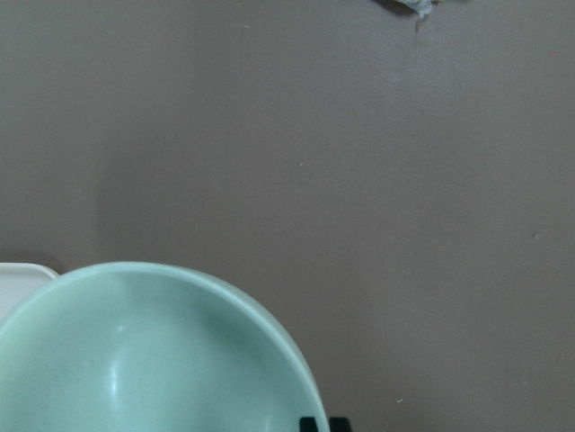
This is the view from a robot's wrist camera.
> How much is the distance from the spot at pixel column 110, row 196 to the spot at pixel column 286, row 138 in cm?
Approx. 13.9cm.
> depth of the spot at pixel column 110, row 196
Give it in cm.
Approx. 31.0cm.
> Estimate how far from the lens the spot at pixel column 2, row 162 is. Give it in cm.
Approx. 32.5cm.
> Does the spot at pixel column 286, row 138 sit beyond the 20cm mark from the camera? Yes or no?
Yes.
